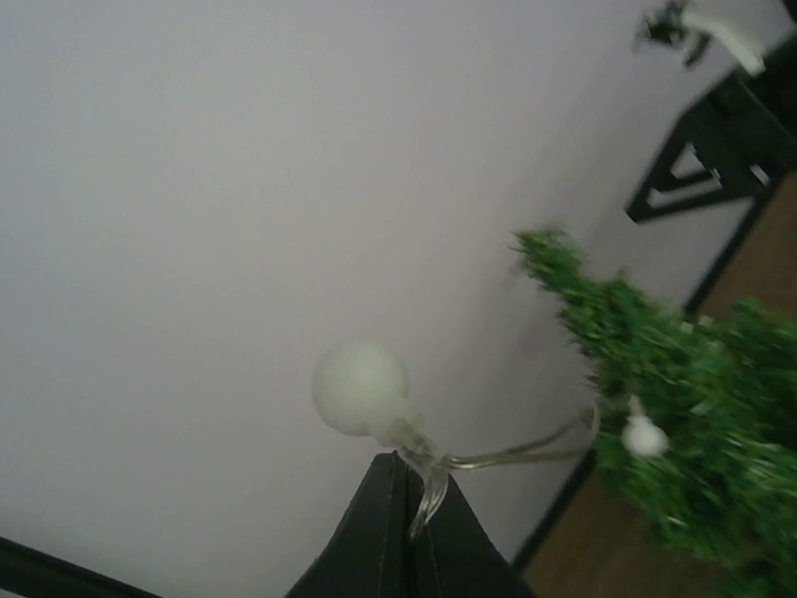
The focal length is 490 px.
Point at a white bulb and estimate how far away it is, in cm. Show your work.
Location: (645, 439)
Opposite edges: (637, 455), (653, 424)
Size in pixels = √((653 − 637)² + (455 − 424)²) = 35 px
Real size ≈ 2.2 cm
Distance from the camera = focal length × real size / size in pixels = 490 × 2.2 / 35 = 30.8 cm
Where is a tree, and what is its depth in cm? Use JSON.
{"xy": [715, 383], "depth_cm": 25.7}
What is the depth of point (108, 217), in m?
0.489
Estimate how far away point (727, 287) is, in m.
0.710
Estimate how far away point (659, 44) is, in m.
0.300
